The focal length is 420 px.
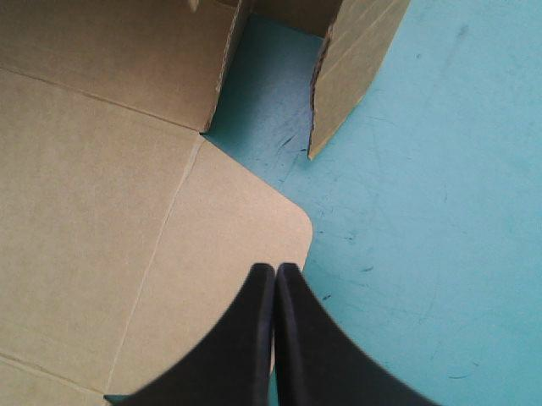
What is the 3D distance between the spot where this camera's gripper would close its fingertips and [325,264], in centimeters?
16.2

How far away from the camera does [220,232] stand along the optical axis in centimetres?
28.2

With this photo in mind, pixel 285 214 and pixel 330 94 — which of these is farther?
pixel 285 214

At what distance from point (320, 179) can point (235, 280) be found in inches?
3.51

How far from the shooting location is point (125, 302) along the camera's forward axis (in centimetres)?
27.5

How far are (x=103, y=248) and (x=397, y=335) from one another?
7.90 inches

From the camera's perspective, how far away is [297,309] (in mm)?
91

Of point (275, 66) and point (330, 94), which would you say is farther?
point (275, 66)

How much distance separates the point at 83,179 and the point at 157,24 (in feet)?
0.406

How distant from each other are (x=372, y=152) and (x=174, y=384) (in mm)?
248

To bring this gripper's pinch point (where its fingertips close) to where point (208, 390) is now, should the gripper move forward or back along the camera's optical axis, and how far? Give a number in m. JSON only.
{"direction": "back", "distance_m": 0.060}

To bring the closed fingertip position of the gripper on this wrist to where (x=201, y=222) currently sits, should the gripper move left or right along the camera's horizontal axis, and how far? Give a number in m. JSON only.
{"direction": "left", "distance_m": 0.047}

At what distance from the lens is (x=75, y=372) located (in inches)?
10.54

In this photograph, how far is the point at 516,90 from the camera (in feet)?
0.974

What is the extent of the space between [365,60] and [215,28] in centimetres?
11.7

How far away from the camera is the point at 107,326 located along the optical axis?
27.2 cm

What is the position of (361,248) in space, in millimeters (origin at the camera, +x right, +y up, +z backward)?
(61, -43, -280)

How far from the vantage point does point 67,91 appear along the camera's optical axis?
0.298 meters

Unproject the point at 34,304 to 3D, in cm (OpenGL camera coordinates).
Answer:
(-15.3, -7.9, -27.5)

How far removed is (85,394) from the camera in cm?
26.5

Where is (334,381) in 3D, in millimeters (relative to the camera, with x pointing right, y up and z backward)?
(10, -31, -66)

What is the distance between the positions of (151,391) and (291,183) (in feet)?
0.753

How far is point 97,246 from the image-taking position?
28.1 cm

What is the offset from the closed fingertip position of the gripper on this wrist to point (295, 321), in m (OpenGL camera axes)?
(0.004, 0.003, 0.036)
